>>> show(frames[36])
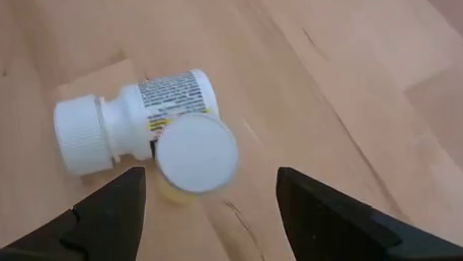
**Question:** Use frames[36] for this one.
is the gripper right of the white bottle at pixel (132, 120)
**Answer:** yes

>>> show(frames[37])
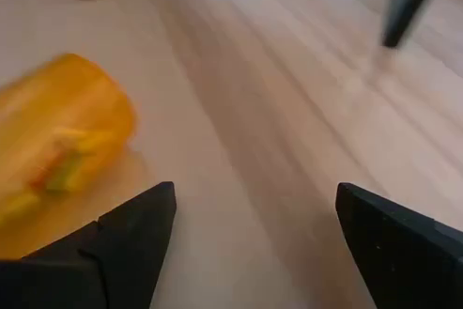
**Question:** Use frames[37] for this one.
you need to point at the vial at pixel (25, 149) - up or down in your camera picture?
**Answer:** up

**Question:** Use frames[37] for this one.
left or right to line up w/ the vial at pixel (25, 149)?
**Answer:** left

